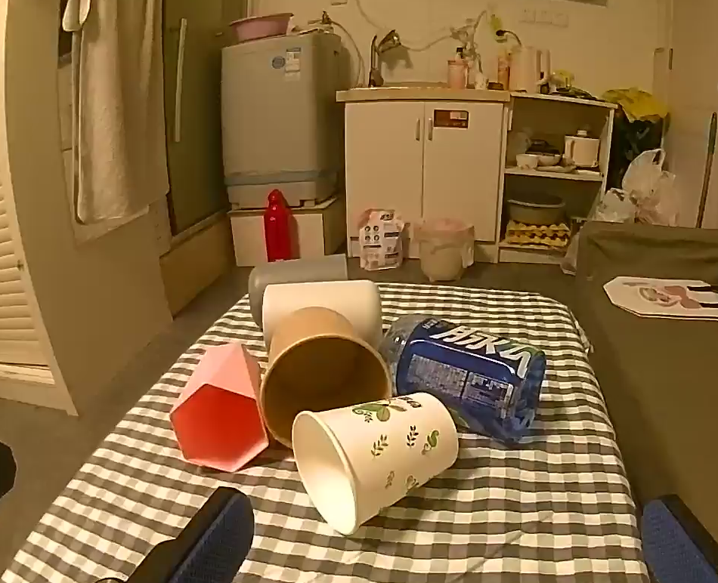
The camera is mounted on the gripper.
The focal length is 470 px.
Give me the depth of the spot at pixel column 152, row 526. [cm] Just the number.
24.5
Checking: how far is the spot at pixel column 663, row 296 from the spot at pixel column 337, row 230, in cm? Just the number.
154.4
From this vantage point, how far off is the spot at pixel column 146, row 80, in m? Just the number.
1.339
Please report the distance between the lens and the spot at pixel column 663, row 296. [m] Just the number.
0.944
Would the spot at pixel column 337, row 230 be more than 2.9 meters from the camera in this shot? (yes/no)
no
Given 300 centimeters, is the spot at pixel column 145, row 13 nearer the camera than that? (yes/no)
yes
